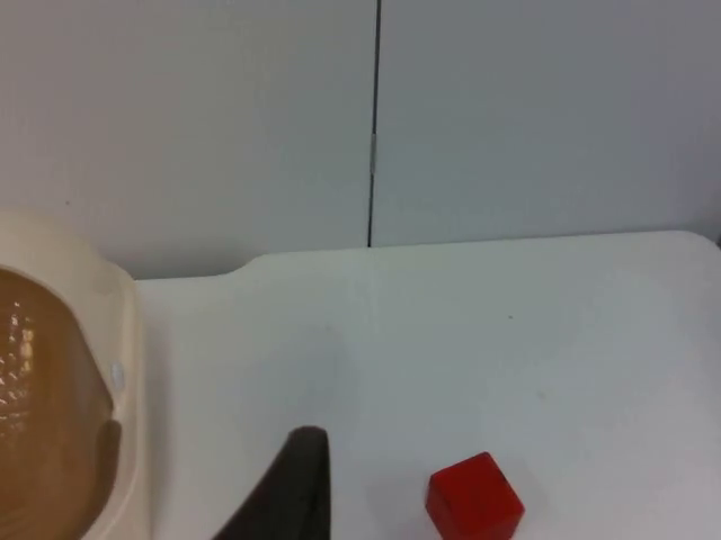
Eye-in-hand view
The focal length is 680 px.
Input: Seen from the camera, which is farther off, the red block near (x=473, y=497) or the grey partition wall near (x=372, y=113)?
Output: the grey partition wall
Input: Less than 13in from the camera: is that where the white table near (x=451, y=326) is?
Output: no
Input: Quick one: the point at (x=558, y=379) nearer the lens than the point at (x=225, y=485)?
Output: no
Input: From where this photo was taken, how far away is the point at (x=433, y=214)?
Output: 28.3in
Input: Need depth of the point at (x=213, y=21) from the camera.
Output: 21.3in
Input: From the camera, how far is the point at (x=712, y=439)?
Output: 23.0in
